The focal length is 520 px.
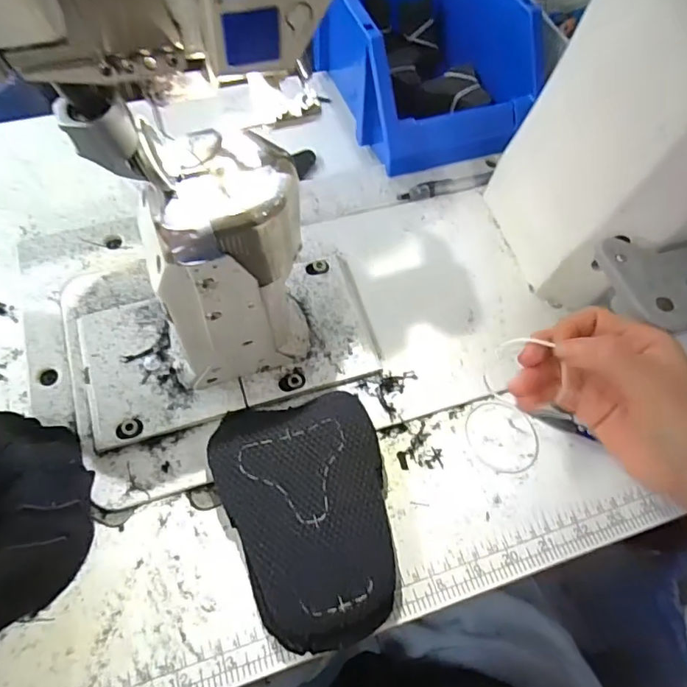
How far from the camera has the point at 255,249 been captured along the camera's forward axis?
0.810ft

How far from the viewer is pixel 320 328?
0.38 meters

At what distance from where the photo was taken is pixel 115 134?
0.18 metres

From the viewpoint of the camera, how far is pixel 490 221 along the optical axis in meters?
0.45

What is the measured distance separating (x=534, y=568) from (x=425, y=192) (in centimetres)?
30.3

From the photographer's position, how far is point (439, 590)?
0.32 m

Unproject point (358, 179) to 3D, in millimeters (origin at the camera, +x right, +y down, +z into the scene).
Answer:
(14, -147, 462)

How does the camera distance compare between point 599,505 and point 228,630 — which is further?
point 599,505

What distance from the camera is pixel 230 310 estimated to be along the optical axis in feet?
0.90

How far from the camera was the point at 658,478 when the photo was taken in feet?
0.93

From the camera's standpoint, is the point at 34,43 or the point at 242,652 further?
the point at 242,652

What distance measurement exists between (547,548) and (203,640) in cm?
21.7

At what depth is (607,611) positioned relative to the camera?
1.689 ft

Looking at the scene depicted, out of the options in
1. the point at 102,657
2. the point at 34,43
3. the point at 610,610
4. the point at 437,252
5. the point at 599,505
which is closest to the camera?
the point at 34,43

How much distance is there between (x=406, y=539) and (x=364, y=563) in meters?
0.04

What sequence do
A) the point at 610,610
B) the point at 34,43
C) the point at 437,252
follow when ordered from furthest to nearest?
1. the point at 610,610
2. the point at 437,252
3. the point at 34,43

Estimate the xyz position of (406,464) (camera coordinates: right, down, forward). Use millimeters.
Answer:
(43, 83, 356)

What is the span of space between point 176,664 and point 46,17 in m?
0.31

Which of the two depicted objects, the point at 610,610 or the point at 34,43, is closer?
the point at 34,43

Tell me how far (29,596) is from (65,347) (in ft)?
0.53

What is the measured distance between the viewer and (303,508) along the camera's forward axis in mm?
316

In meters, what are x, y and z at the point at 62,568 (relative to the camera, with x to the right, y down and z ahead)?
(-0.168, 0.134, 0.310)

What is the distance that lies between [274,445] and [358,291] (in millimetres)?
140
